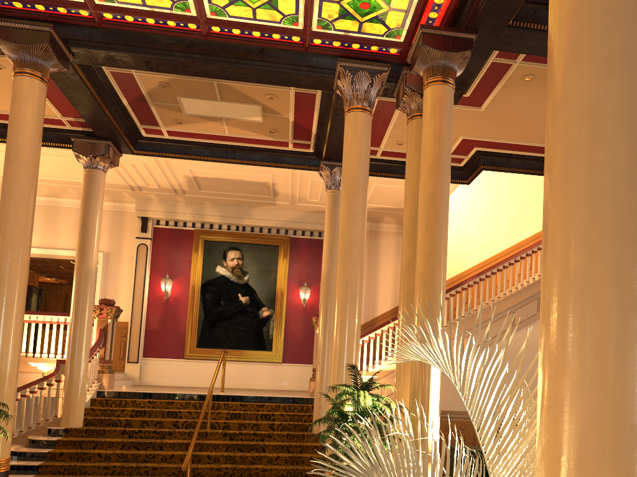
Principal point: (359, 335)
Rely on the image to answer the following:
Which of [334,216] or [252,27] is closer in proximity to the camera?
[252,27]

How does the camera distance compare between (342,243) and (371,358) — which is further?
(371,358)

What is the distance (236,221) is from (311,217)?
197 centimetres

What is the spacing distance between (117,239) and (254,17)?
9563mm

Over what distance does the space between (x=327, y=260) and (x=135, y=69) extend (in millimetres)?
4227

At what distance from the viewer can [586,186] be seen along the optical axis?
1112 mm

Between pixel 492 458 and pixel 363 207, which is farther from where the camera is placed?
pixel 363 207

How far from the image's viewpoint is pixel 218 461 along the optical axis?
28.7 feet

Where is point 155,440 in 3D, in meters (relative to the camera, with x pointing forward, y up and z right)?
(9.02, -1.77, -3.40)

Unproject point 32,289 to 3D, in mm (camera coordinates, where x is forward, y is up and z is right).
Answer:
(16182, 1348, -9865)

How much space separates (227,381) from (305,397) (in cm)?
427

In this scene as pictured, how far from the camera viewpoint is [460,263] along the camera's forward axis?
51.3 feet

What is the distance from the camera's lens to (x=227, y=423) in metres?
9.65

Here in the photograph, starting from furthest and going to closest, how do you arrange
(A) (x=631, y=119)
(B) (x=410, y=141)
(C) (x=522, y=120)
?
(C) (x=522, y=120), (B) (x=410, y=141), (A) (x=631, y=119)

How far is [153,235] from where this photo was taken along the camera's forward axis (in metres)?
14.3

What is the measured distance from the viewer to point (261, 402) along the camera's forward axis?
418 inches

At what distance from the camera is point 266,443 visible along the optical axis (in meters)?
9.17

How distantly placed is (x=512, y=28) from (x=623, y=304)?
607cm

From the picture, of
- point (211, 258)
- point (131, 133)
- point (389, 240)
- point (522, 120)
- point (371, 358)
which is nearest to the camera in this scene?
point (522, 120)

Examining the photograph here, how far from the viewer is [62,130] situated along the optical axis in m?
9.67

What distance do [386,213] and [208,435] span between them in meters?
7.81

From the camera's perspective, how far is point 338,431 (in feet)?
18.5

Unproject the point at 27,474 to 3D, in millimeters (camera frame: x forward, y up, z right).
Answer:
(8067, -2093, -4953)
